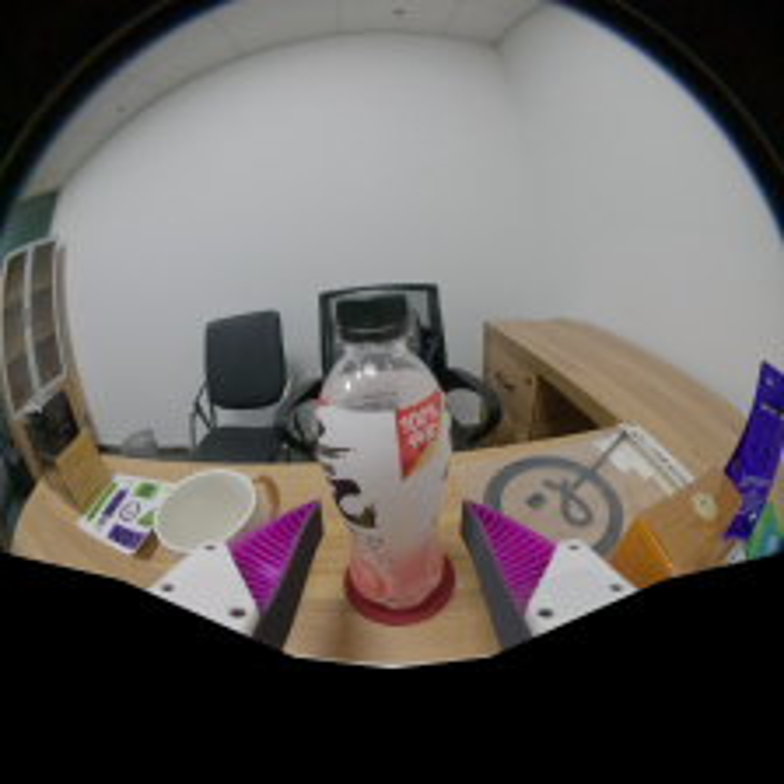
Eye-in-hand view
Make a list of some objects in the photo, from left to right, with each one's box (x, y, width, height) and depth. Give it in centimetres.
black office chair: [189, 312, 101, 150]; 113.7 cm
black office chair: [273, 284, 227, 174]; 101.9 cm
pink plastic bottle: [315, 294, 137, 315]; 12.3 cm
dark red coaster: [343, 556, 112, 70]; 18.8 cm
wooden cabinet: [483, 326, 115, 118]; 75.4 cm

